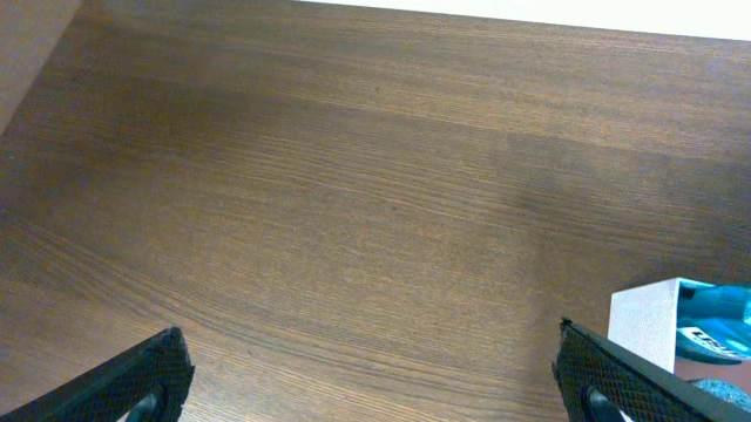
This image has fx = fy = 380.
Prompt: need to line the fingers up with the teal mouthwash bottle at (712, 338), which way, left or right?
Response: right

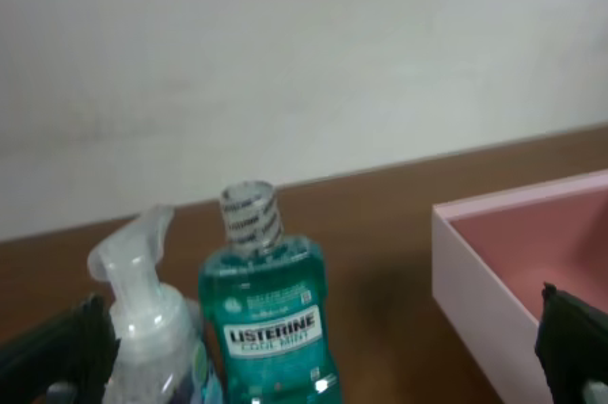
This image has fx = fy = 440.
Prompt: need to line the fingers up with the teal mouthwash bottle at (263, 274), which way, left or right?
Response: left

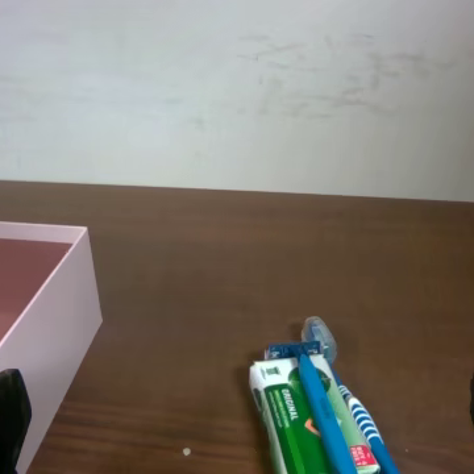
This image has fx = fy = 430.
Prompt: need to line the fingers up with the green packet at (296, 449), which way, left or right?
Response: right

